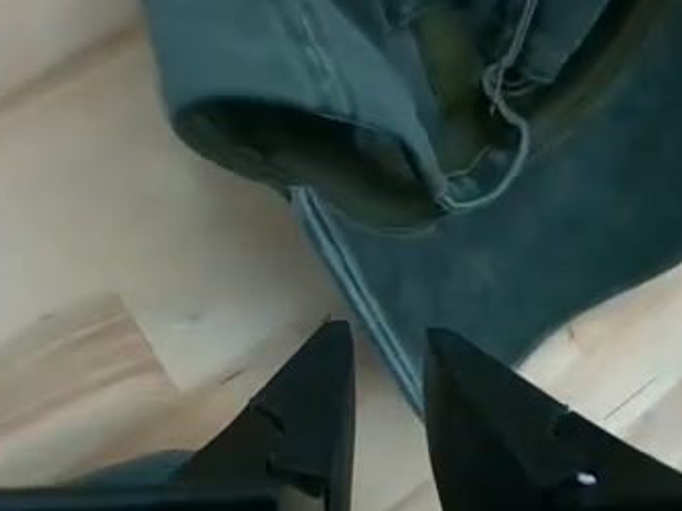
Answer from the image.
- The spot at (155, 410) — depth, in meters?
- Looks like 0.219 meters.
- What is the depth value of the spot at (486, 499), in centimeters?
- Approximately 7.7 centimeters.
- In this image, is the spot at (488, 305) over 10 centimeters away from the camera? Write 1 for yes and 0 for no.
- 1
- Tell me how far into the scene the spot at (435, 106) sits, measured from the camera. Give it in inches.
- Close to 8.2 inches.
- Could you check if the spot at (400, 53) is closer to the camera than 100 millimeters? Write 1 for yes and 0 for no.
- 0
